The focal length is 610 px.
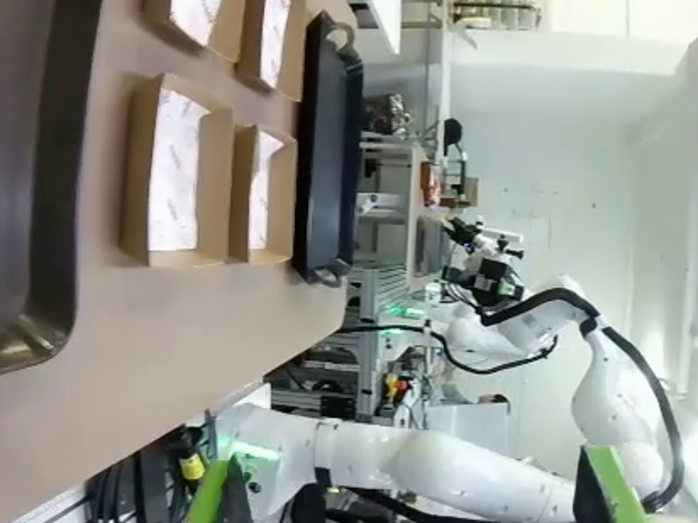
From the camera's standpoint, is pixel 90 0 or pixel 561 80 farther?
pixel 561 80

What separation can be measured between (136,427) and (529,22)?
476.0 centimetres

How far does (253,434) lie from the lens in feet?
3.29

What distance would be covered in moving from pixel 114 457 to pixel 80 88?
266 millimetres

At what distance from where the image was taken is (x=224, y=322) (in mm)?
627

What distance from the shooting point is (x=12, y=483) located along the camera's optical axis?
31.7 cm

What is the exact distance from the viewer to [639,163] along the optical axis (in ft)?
15.40

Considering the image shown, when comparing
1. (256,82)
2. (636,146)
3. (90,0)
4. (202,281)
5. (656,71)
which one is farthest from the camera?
(636,146)

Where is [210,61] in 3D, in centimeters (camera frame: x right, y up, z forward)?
(-13.4, 18.9, 55.6)

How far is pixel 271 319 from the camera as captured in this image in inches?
29.94

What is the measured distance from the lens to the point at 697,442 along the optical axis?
3.29 m

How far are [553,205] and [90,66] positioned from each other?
16.180ft

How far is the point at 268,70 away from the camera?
69.2 centimetres

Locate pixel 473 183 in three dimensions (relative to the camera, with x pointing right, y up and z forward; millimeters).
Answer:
(1023, 646, 4976)

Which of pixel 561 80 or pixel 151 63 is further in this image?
pixel 561 80

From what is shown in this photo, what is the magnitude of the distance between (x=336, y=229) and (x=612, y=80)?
4.06 m

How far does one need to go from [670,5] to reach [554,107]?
1.30 meters

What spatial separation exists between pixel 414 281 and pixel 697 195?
7.799 ft

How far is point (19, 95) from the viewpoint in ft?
1.03

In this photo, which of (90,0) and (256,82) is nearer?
(90,0)

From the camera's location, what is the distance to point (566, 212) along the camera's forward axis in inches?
192.05

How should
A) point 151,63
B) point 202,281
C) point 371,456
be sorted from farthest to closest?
point 371,456, point 202,281, point 151,63

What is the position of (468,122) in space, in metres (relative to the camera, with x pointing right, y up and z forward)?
(0.973, 1.149, 4.913)
